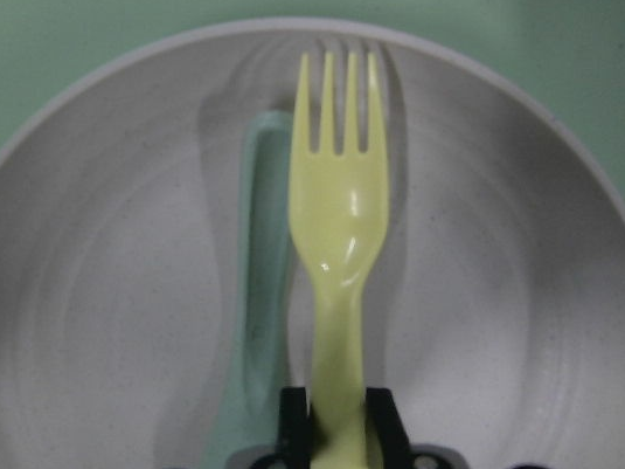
Query: In this picture, how far from the camera is the spot at pixel <150, 163> (mm)?
Result: Around 154 millimetres.
Query: How far back from the lens is the spot at pixel <580, 133> (mm)?
Result: Around 165 millimetres.
Query: Check if the spot at pixel <242, 380> is closer to camera than the spot at pixel <275, 74>.
Result: No.
Query: How far is it from the spot at pixel <275, 74> over to the spot at pixel <242, 380> (mm)?
Result: Around 92 millimetres.
Query: Estimate depth: the spot at pixel <307, 90>. In mm, please.
Result: Around 149 millimetres.
